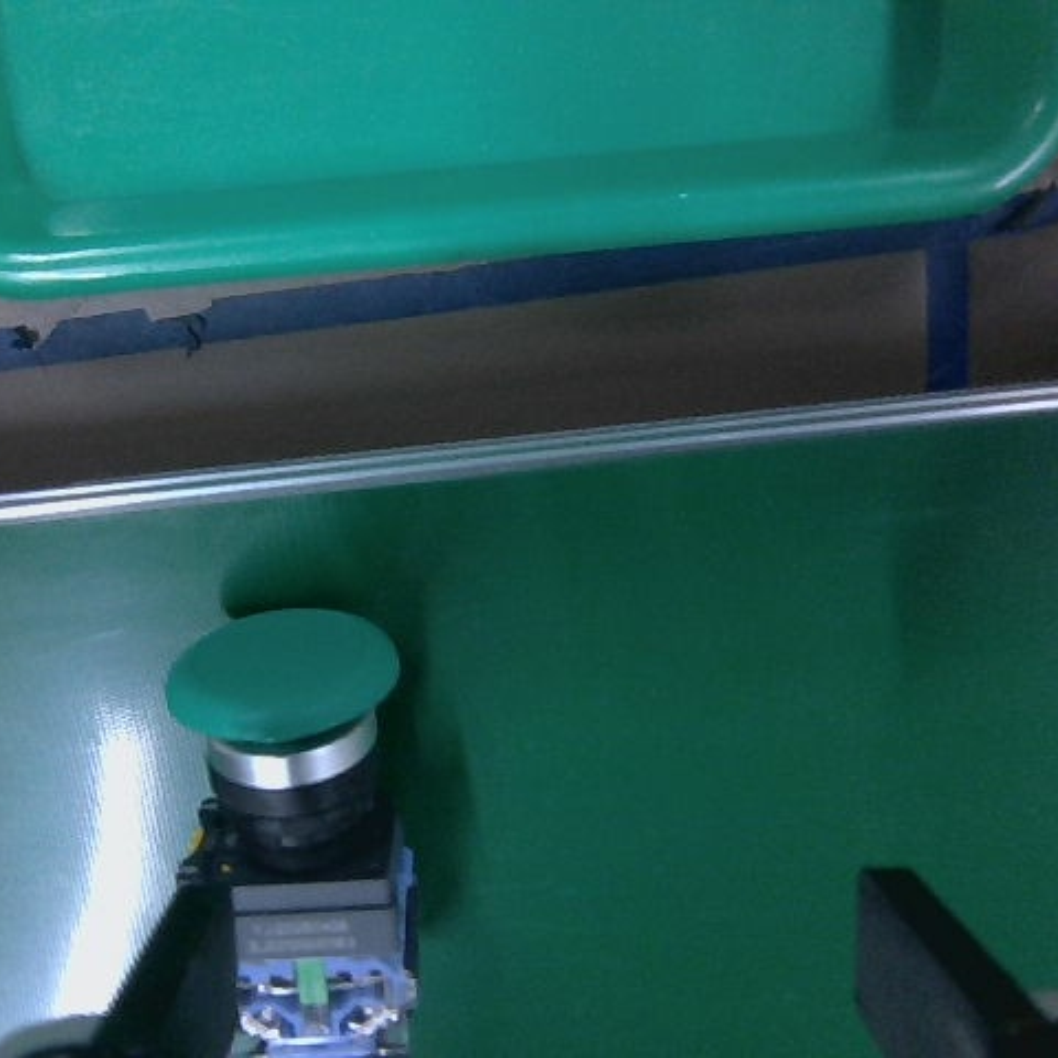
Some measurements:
Prompt: Judging by the image, how wide do you think the green-capped button is?
Response: I'd say 40 mm.

Prompt: Looking at this photo, is the green tray near [102, 144] or the green-capped button farther from where the picture was taken?
Response: The green tray is more distant.

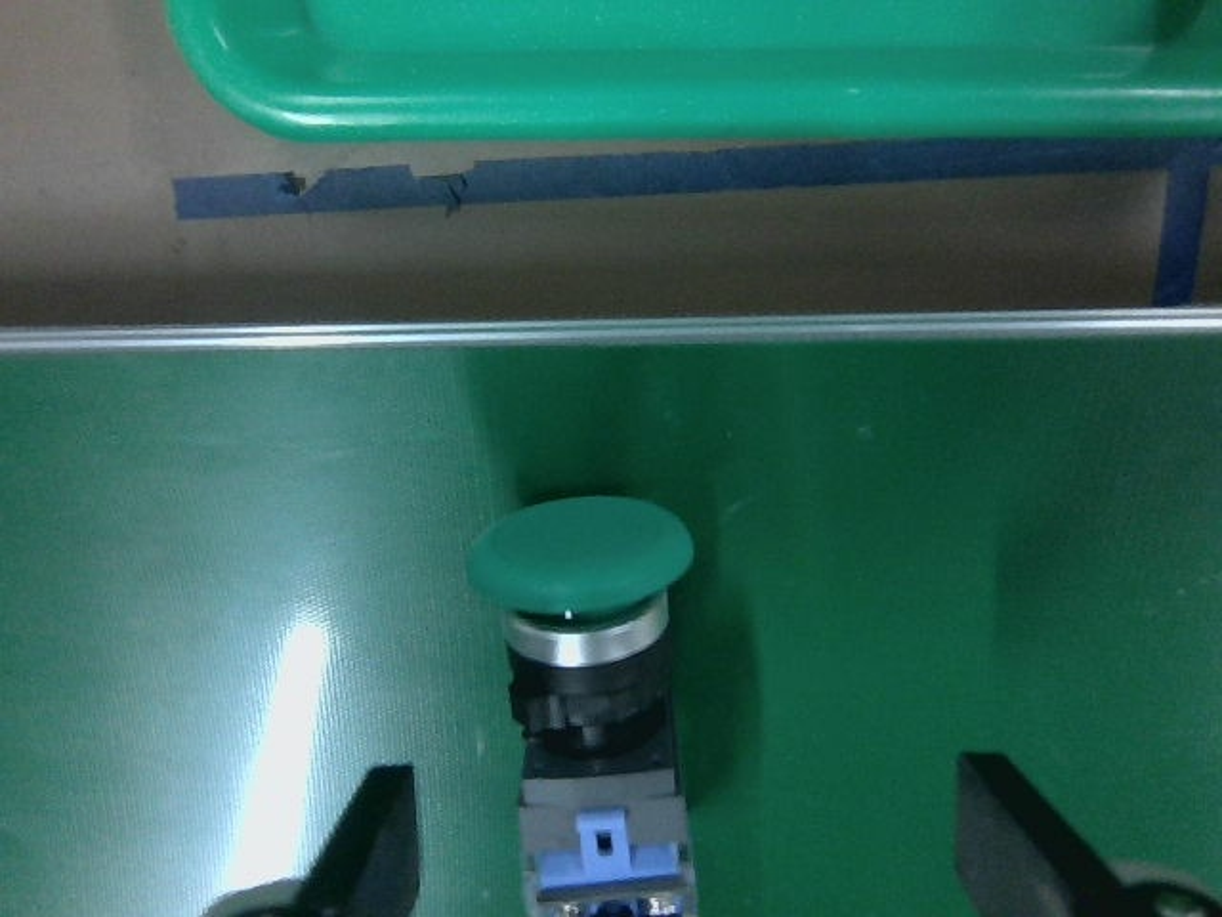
Prompt: Looking at this photo, is the green-capped button or the green tray near [308, 67] farther from where the picture was taken?
Response: The green tray is more distant.

